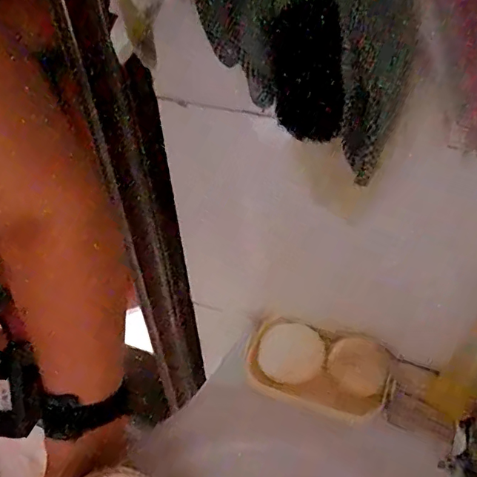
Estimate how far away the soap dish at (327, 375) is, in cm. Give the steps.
Opposite edges: (249, 346), (387, 389)
Physical size ≈ 13.8 cm
Size in pixels = √((387 − 249)² + (389 − 346)²) = 145 px
Focal length ≈ 470 px
Distance from the camera = focal length × physical size / size in pixels = 470 × 13.8 / 145 = 44.7 cm
